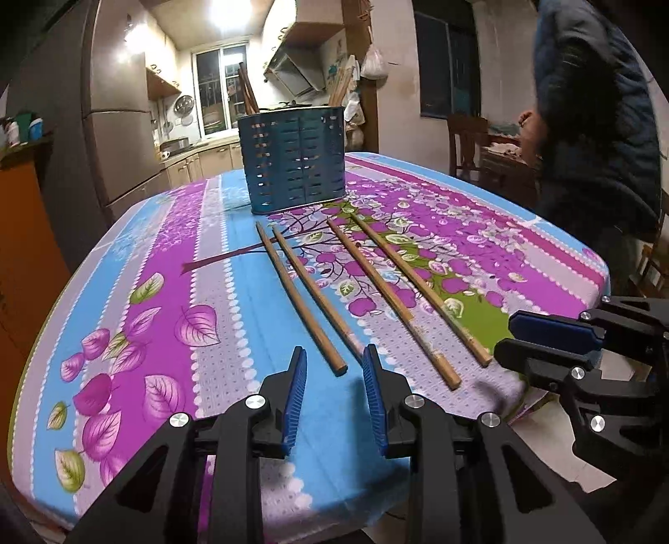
How much distance separates the camera from the blue slotted utensil holder at x=295, y=161? A rough figure will do.
12 in

Which would the camera see as farther away: the flowered tablecloth at x=159, y=268 or point x=425, y=208?
Point x=425, y=208

What's the length of the vector from the blue slotted utensil holder at x=295, y=161 to the flowered tablecloth at x=159, y=268? A rough figure will do.
9 in

What's the z-distance of point x=207, y=266 from the camera? A rough figure will do.
10 in

How far into the scene is point x=360, y=183, counting from the camera? A rough figure will do.
18 in

Point x=140, y=260 vs point x=242, y=180: is the first one farther from the camera? Reply YES or NO.
NO

How far do you reckon point x=207, y=266 is from point x=140, y=260? A rough figure will do.
5 in

How far does the camera sit from point x=402, y=306? A rough figure will do.
7 in

